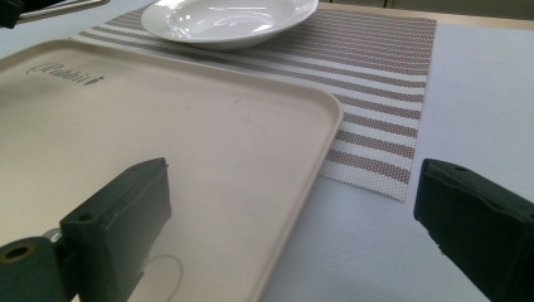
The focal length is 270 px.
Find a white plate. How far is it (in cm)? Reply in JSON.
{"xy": [214, 24], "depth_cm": 36.0}
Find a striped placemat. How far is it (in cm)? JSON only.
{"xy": [354, 54], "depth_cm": 28.6}
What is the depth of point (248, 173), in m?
0.180
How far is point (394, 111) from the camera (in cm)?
21.8
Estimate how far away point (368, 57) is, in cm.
28.0
